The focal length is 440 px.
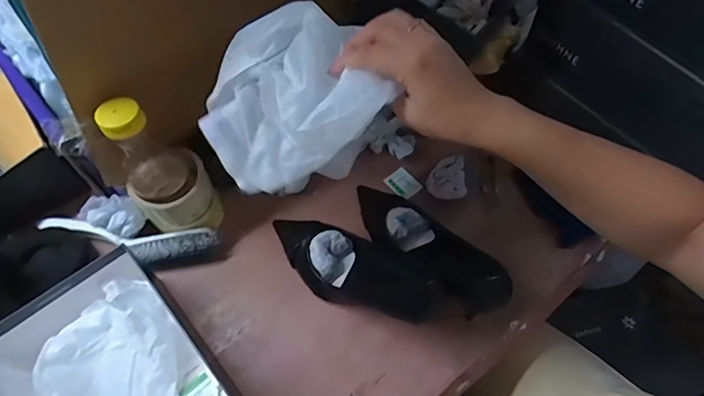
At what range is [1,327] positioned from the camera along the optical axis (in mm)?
428

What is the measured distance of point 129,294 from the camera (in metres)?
0.439

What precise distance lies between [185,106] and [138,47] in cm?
7.5

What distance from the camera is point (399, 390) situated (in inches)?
18.31

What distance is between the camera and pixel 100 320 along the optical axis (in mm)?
448

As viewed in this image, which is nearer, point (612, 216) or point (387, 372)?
point (612, 216)

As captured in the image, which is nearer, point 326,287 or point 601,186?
point 601,186

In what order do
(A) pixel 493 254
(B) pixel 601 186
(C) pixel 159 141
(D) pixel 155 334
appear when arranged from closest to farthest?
(B) pixel 601 186 → (D) pixel 155 334 → (C) pixel 159 141 → (A) pixel 493 254

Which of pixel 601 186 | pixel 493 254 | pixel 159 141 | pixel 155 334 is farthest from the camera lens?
pixel 493 254

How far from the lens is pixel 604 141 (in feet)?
1.165

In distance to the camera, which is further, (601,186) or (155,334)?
(155,334)

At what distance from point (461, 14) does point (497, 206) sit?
0.805 feet

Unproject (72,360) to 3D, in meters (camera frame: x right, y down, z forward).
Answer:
(-0.274, 0.161, 0.447)

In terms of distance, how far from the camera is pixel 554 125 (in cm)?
34.8

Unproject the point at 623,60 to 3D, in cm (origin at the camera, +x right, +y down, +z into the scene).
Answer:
(31.4, -15.9, 49.9)

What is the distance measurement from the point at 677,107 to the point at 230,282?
54.5 cm

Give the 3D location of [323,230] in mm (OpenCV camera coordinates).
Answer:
(-33, 38, 517)

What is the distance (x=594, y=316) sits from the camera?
107.1 centimetres

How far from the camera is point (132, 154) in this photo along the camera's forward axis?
0.462 m

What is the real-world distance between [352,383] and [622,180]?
328 mm

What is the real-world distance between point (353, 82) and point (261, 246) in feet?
0.932

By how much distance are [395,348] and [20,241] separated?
456 millimetres

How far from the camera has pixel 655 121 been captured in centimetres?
49.7
